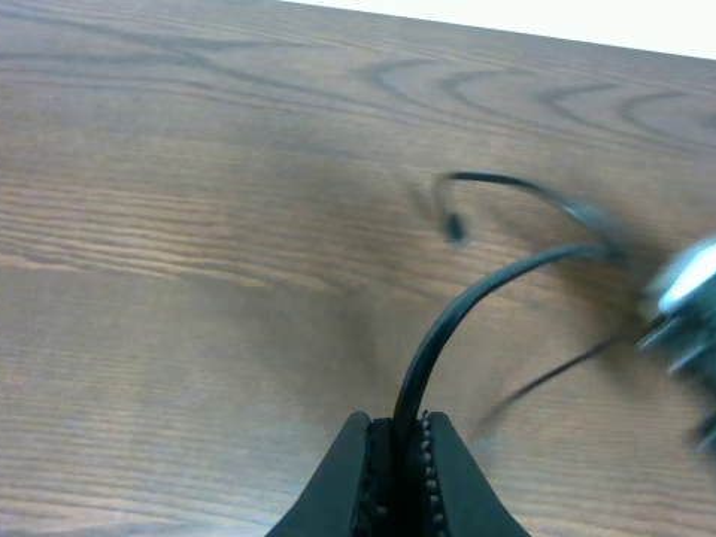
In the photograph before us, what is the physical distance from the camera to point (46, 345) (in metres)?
0.394

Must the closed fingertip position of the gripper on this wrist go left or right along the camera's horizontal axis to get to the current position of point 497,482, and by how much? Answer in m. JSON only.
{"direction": "right", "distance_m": 0.100}

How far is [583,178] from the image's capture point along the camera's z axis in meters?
0.481

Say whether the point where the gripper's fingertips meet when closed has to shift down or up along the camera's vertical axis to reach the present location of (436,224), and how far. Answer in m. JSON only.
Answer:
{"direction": "up", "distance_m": 0.075}

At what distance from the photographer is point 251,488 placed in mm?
357

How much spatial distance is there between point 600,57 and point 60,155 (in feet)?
1.924

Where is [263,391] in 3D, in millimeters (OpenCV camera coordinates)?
(-73, 96, 385)

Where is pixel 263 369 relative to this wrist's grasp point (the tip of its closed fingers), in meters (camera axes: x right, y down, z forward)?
(-0.081, 0.046, 0.298)

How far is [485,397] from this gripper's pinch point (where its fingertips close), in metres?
0.318

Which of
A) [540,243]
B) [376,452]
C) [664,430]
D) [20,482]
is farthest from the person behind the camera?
[540,243]

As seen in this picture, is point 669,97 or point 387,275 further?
point 669,97

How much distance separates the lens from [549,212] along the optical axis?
46.3 centimetres

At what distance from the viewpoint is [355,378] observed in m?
0.392

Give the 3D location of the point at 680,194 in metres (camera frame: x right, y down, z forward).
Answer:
(0.339, -0.078, 0.479)

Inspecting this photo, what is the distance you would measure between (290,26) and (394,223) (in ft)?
0.884

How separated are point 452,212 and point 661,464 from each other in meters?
0.278

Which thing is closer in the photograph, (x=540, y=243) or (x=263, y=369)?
(x=263, y=369)

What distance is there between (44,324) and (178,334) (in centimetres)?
10.3

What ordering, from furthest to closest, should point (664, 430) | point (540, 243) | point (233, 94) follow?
point (233, 94)
point (540, 243)
point (664, 430)

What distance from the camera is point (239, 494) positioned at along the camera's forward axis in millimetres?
355

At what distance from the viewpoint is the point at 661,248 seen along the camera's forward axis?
0.453 meters

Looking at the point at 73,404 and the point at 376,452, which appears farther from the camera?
the point at 73,404

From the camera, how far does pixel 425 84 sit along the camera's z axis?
521mm

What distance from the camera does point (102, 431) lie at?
37.0 cm

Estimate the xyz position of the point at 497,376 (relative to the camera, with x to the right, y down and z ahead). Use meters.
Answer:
(0.117, 0.090, 0.396)

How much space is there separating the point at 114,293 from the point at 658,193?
52.6 centimetres

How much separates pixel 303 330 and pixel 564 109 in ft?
1.219
